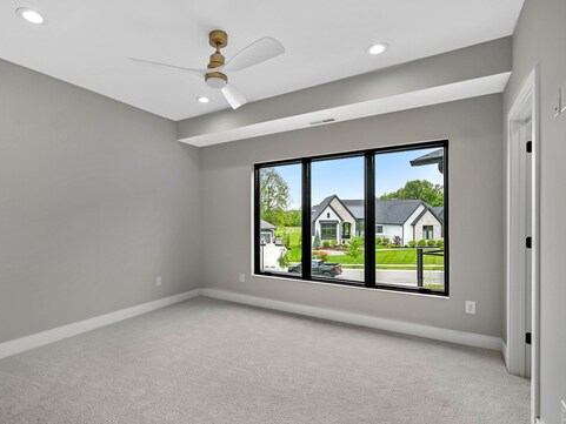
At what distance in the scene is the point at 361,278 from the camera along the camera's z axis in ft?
13.4

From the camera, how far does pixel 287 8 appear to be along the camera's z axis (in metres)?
2.39

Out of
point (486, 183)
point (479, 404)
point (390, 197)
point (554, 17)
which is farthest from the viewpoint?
point (390, 197)

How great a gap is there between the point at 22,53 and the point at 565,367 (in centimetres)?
423

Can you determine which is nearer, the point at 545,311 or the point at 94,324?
the point at 545,311

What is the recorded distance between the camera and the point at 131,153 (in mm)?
4083

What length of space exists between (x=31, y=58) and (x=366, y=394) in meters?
3.85

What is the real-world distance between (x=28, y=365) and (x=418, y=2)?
4041mm

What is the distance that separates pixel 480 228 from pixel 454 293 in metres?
0.66

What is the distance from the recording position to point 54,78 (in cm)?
327

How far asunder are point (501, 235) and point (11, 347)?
14.7 ft

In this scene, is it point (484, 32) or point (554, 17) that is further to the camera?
point (484, 32)

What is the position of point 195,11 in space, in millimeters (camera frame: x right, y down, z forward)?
(-605, -1388, 2343)

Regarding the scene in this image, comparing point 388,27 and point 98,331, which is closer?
point 388,27

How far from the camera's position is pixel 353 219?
164 inches

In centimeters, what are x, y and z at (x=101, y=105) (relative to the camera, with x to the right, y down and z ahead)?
(-204, -121, 374)

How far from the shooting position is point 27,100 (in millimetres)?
3047

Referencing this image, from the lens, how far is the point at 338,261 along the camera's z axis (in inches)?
168

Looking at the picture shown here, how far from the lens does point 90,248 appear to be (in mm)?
3593

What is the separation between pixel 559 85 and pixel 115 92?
376 centimetres

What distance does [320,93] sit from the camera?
361 cm

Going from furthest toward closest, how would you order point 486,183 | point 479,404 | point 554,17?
point 486,183
point 479,404
point 554,17

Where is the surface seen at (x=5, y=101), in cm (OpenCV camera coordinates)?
(-248, -99, 289)
